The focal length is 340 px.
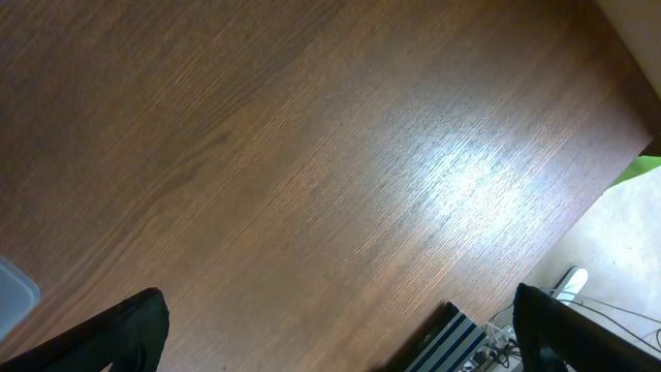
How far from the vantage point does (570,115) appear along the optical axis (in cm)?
39.2

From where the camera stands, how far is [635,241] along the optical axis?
4.458 ft

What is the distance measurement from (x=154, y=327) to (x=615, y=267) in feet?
5.896

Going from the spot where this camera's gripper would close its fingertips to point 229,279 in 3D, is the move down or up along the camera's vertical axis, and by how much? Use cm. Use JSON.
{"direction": "down", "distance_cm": 6.6}

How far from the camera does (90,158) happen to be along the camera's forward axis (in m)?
0.308

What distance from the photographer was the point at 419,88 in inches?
13.91

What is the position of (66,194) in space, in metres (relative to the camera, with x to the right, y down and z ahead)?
(-0.244, 0.009, 0.310)

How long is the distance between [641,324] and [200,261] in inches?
75.58

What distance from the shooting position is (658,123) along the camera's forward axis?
41.4cm

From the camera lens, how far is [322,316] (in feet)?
1.254

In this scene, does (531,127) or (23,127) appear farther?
(531,127)

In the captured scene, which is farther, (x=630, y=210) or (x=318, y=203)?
(x=630, y=210)

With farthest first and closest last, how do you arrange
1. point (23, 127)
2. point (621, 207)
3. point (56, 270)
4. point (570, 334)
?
point (621, 207)
point (56, 270)
point (23, 127)
point (570, 334)

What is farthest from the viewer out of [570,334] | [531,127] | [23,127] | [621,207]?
[621,207]

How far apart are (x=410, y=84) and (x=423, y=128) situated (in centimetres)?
4.9

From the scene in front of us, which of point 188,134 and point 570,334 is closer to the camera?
point 570,334

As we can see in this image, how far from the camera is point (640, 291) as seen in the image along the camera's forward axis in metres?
1.408

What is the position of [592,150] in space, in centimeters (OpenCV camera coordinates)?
(32.4, -4.2, 40.6)

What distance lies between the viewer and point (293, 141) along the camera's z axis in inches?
13.36

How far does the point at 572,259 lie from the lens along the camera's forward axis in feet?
4.320

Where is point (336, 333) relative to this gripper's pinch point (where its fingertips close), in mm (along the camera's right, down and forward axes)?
(10, 138, 295)

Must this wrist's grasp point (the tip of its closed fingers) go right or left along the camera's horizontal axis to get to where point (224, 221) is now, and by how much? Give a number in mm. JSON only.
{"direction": "left", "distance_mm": 105}

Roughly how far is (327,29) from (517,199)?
29.4 cm

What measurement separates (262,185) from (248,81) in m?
0.103

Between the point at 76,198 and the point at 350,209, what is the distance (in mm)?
266

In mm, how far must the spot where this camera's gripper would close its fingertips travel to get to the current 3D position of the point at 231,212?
265

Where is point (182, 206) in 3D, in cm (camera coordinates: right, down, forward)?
(-14.4, 2.1, 33.1)
